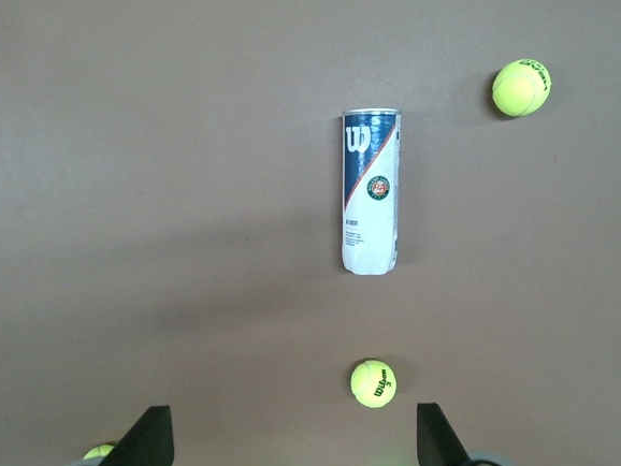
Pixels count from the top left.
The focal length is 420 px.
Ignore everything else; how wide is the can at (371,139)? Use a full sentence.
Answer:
The breadth of the can at (371,139) is about 7.0 cm.
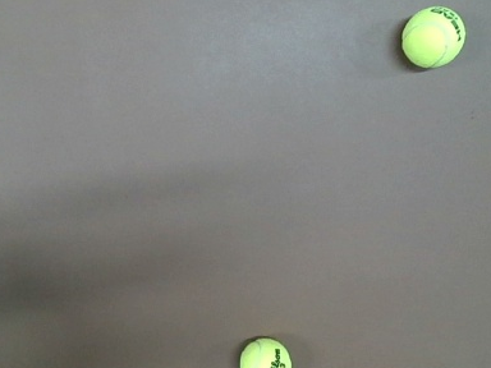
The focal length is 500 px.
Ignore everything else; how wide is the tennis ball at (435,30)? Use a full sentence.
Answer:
The breadth of the tennis ball at (435,30) is about 6.6 cm.
